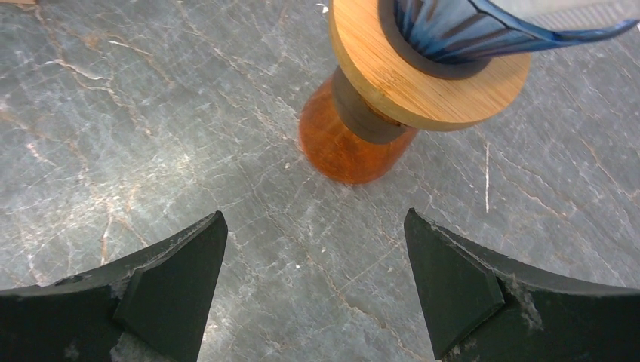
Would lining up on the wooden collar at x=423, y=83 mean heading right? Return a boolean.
True
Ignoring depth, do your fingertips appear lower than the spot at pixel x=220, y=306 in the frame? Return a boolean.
False
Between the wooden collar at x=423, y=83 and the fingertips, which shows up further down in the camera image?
The fingertips
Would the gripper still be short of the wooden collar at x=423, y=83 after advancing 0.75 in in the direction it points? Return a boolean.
True
